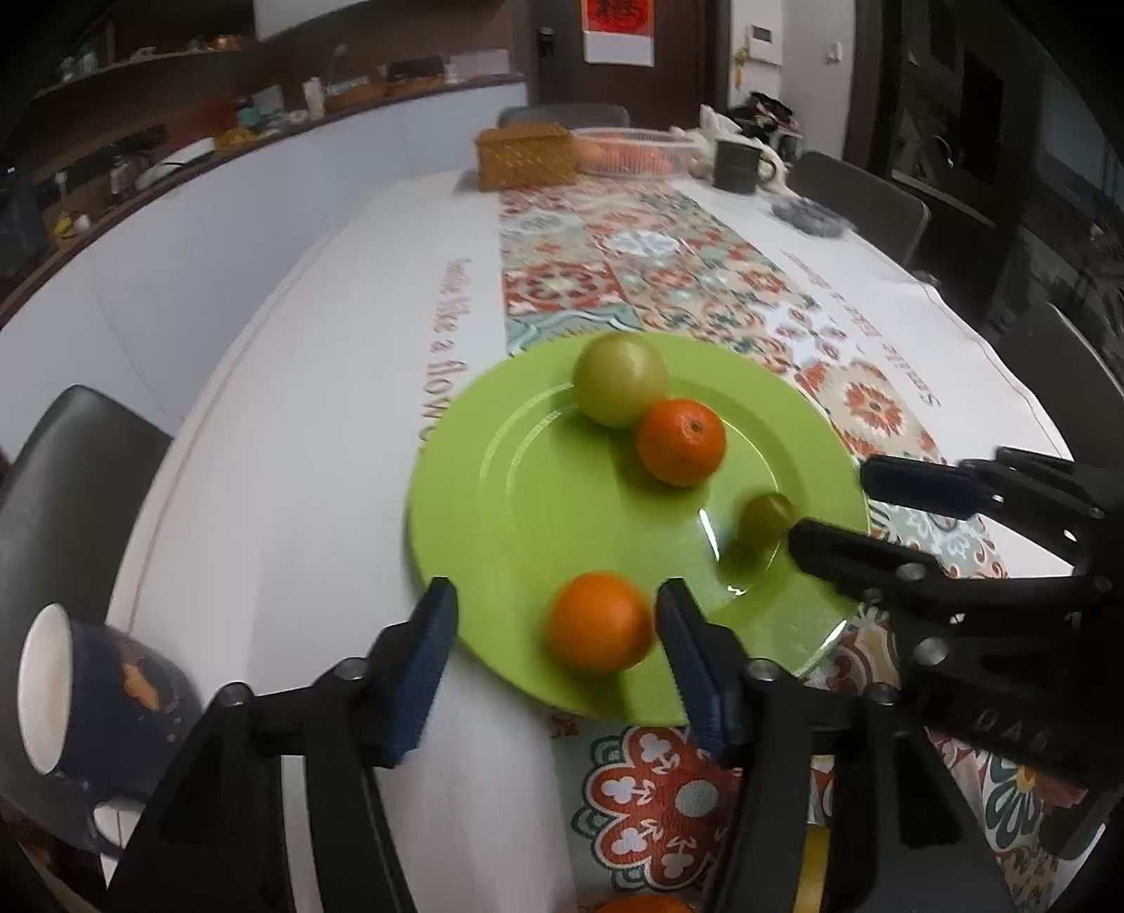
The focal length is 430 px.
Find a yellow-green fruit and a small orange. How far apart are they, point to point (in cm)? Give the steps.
Yellow-green fruit: at (618, 372), depth ≈ 19.7 cm
Small orange: at (681, 439), depth ≈ 18.2 cm
Difference across the image ≈ 4.1 cm
Depth difference = 19.7 - 18.2 = 1.5 cm
Straight-line distance = √(difference across the image² + depth difference²) = √(4.1² + 1.5²) = 4.4 cm
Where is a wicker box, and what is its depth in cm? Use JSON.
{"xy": [520, 153], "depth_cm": 54.8}
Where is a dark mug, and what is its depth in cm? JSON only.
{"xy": [735, 159], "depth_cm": 55.2}
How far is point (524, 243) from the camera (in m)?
0.422
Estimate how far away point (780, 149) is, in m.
1.334
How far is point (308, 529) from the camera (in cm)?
20.5
